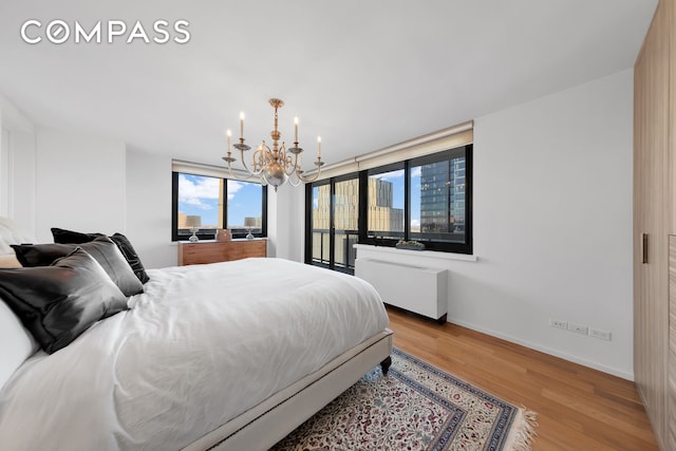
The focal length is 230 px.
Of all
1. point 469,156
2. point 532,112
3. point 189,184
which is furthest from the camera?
point 189,184

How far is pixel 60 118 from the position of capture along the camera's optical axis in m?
2.60

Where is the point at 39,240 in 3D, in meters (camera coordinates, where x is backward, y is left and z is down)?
(-2.89, 3.75, 0.19)

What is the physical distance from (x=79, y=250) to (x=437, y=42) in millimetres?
2446

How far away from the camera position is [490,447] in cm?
126

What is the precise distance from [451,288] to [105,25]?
12.2 ft

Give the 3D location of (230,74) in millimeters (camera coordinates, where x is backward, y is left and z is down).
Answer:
(-1805, 840, -1183)

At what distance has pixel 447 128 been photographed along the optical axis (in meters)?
2.77

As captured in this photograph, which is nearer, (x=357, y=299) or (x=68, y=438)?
(x=68, y=438)

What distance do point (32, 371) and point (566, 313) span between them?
10.8 feet

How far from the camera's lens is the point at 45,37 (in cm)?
147

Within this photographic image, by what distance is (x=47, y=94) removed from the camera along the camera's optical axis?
6.95ft

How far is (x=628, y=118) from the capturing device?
1.78 metres

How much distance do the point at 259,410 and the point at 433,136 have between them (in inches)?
122

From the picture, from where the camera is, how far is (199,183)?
446 cm

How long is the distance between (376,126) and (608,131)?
1998mm

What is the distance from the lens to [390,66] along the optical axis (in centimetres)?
173

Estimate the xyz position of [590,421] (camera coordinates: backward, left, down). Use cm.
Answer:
(-142, -156, 121)

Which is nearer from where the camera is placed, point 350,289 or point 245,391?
point 245,391

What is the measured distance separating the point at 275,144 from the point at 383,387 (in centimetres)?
213

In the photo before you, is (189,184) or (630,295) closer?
(630,295)

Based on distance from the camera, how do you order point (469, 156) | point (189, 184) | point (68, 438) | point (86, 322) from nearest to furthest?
point (68, 438), point (86, 322), point (469, 156), point (189, 184)

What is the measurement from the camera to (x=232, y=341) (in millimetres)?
1046
